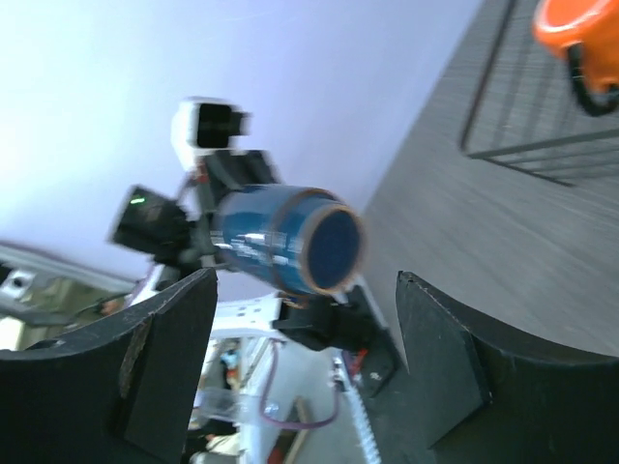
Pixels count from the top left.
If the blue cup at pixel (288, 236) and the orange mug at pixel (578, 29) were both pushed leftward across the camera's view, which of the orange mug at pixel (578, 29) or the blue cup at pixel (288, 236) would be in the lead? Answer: the blue cup
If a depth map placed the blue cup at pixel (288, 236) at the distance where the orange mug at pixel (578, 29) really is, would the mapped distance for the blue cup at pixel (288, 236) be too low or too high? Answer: too high
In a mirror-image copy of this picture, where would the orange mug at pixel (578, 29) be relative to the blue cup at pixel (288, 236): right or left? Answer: left
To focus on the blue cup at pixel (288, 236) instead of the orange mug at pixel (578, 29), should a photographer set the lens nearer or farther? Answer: nearer
